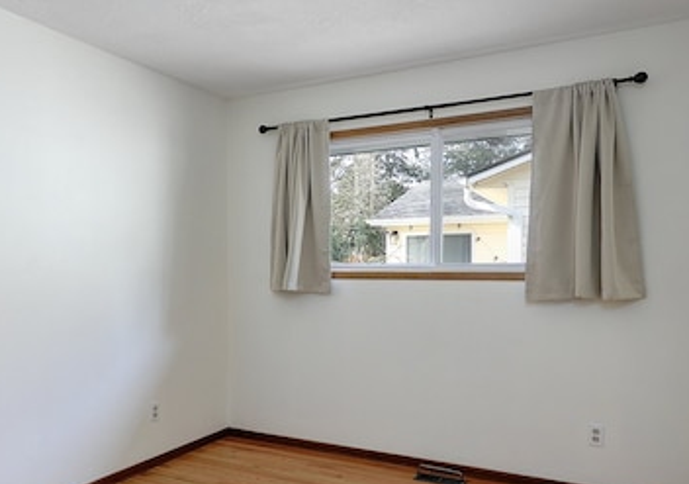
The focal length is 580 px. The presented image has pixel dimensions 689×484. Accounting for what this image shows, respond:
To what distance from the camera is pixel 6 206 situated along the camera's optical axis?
9.02 ft

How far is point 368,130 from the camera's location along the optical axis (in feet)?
13.2

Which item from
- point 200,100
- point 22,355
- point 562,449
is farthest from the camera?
point 200,100

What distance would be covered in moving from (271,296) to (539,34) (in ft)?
7.86

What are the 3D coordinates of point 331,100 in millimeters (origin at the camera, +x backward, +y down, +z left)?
(-4136, -978, 109)

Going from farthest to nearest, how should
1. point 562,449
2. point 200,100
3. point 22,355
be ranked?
point 200,100, point 562,449, point 22,355

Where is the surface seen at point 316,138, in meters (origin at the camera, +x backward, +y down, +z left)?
(-4.11, -0.72, 0.22)

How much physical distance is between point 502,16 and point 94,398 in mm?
3047

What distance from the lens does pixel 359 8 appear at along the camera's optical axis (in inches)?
117

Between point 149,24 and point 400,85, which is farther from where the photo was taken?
point 400,85

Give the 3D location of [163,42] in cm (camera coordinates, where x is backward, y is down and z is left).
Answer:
(-330, -114, 105)

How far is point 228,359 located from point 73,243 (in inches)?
66.1

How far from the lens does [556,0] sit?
299cm

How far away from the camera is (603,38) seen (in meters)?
3.44

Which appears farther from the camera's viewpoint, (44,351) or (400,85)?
(400,85)

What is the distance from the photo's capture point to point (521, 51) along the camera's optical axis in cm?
361

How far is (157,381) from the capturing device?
3.69 metres

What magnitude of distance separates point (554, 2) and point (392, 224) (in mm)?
1590

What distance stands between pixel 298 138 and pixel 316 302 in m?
1.17

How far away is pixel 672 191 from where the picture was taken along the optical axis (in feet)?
10.7

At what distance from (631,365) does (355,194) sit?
1987 mm

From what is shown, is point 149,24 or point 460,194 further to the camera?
point 460,194

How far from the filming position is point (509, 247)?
366 centimetres
